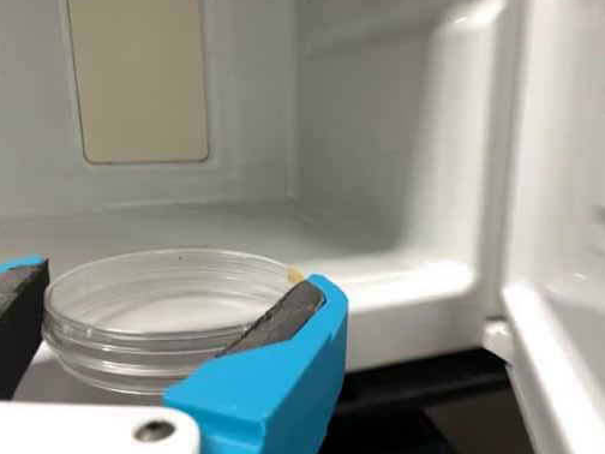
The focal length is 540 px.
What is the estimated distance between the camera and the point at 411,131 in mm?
306

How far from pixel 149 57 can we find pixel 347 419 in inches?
13.43

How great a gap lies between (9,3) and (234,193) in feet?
0.726

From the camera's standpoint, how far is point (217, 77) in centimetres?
46.6

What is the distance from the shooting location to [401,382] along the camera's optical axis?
24.8 centimetres

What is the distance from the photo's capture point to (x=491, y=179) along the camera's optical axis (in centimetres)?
24.6

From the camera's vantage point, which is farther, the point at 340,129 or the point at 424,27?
the point at 340,129

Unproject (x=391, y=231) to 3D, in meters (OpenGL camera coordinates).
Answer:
(0.056, -0.003, -0.335)

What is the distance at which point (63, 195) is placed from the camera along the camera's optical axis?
456mm

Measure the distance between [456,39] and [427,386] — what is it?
0.540ft

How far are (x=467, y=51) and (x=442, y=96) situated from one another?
0.090 feet

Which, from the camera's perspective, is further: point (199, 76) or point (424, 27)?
point (199, 76)

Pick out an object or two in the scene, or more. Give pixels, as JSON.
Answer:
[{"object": "petri dish", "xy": [125, 360]}]

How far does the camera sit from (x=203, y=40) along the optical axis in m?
0.457

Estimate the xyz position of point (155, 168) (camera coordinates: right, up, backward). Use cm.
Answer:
(-12.6, 5.0, -47.1)

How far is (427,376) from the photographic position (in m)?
0.252

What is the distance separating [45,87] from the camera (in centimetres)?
43.7
